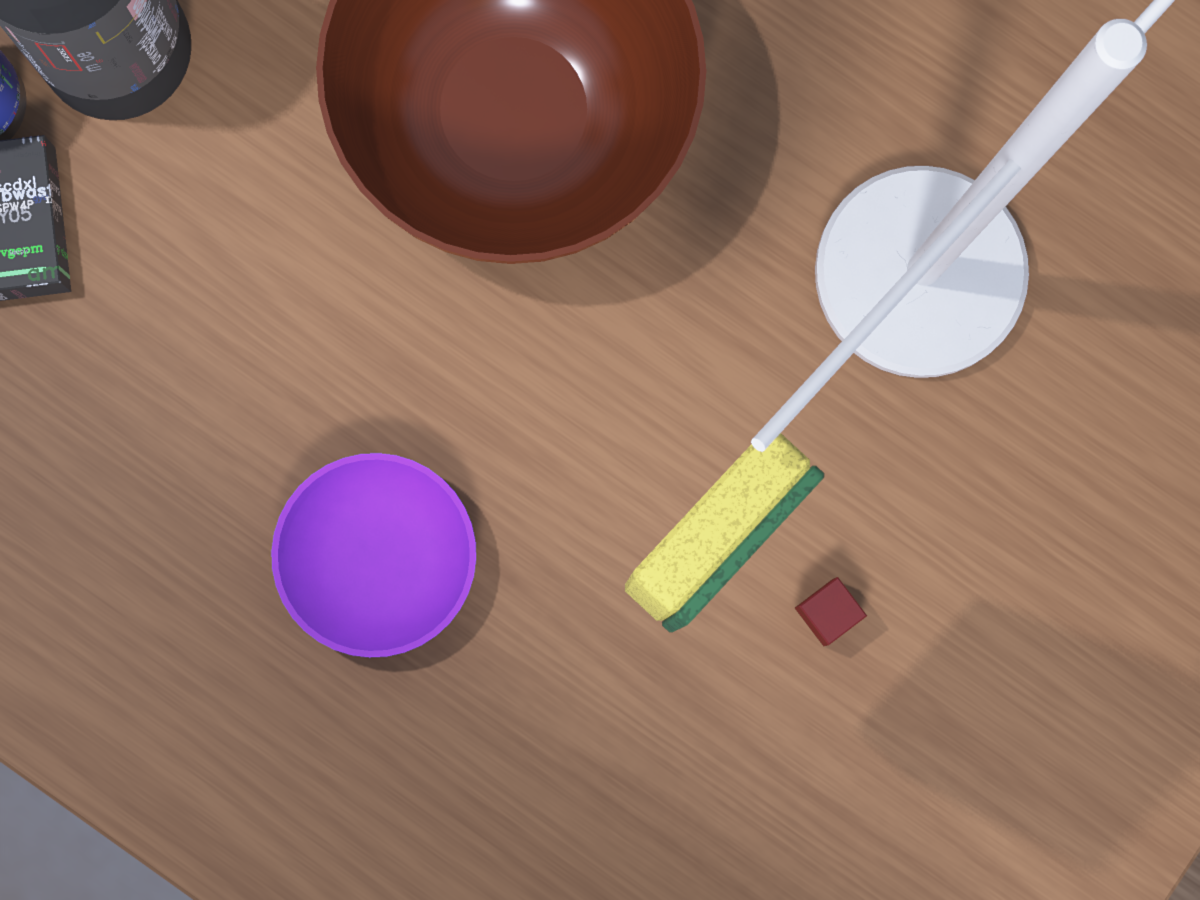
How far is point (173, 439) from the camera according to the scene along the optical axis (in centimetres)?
113.0

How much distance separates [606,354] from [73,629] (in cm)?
29.2

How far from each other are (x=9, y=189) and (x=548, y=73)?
10.58 inches

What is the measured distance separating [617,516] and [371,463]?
123 mm

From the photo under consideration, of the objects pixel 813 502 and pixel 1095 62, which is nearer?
pixel 1095 62

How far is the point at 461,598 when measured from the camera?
1.10 meters

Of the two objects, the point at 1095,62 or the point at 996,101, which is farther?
the point at 996,101

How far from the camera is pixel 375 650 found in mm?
1096

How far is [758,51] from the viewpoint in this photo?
3.799ft

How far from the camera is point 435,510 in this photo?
111.9 centimetres

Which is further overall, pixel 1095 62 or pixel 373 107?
pixel 373 107

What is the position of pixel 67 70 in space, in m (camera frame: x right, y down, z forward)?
(-0.243, -0.173, 1.056)

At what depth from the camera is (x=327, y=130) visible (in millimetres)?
1071

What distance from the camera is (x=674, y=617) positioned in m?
0.82

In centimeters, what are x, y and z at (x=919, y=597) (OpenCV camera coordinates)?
(15.6, 7.2, 113.0)

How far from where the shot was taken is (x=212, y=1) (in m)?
1.15

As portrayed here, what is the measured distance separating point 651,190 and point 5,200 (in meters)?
0.31
